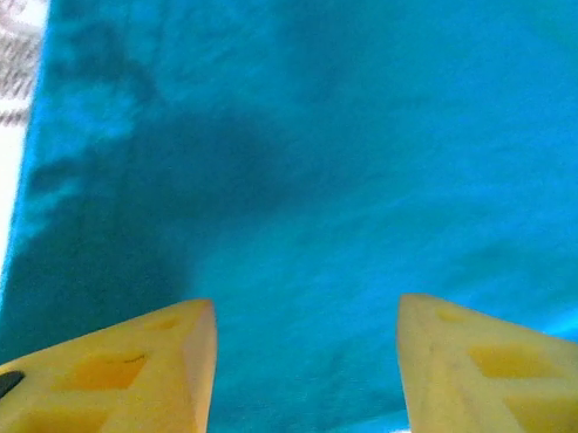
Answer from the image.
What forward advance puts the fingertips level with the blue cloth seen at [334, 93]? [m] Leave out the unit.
0.037
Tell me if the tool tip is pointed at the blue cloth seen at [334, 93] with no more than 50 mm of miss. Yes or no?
Yes.
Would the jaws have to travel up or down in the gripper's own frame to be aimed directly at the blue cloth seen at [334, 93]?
up
